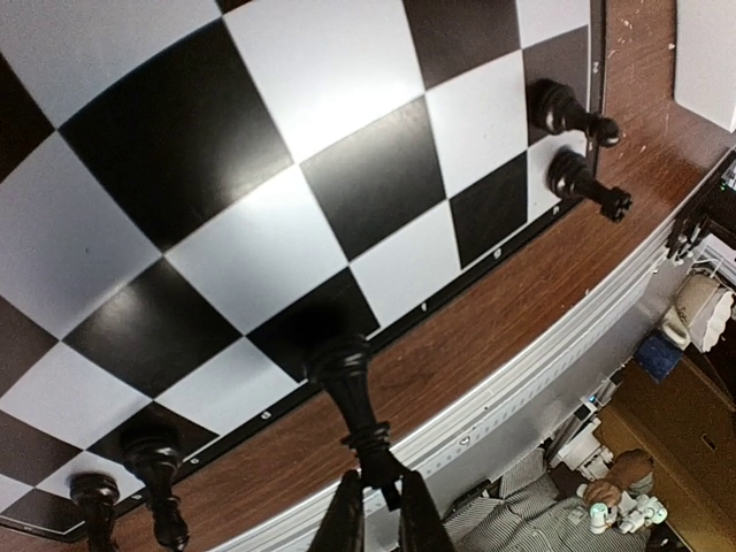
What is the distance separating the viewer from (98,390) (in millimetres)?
76

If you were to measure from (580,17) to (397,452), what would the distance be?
0.857ft

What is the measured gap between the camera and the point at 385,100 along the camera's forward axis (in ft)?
0.237

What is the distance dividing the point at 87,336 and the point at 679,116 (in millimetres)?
315

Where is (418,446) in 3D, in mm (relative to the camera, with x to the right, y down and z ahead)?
(29, 117, 267)

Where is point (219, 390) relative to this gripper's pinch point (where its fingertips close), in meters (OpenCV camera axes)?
(-0.045, -0.024, 0.006)

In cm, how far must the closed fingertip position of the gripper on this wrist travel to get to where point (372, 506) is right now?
25.4

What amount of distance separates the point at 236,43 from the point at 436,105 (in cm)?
4.6

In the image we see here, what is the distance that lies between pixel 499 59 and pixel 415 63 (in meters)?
0.025

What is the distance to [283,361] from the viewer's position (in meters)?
0.105

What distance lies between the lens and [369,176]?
82 millimetres

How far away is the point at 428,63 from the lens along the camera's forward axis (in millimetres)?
71

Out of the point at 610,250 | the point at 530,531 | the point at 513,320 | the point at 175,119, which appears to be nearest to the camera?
the point at 175,119

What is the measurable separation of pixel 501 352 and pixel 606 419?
100.02 inches

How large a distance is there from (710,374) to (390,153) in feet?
10.199

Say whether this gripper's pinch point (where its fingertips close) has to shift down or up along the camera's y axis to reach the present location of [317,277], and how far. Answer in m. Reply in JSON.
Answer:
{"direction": "up", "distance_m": 0.055}

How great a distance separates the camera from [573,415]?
0.678 metres

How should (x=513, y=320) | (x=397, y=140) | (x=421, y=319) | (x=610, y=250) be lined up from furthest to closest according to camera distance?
(x=610, y=250) > (x=513, y=320) > (x=421, y=319) > (x=397, y=140)

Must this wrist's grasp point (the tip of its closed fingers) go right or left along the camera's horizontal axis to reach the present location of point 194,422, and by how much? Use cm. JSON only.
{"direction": "left", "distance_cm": 5.5}

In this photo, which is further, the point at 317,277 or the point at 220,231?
the point at 317,277

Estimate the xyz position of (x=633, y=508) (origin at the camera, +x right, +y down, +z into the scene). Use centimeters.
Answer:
(54.4, 47.3, 61.1)

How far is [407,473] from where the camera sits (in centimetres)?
8.9

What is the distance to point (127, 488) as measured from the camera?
10.4 cm

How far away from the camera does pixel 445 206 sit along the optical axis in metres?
0.101

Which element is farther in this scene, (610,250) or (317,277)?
(610,250)

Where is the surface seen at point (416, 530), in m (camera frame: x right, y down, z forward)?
(0.008, 0.048, 0.065)

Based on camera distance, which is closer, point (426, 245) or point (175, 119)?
point (175, 119)
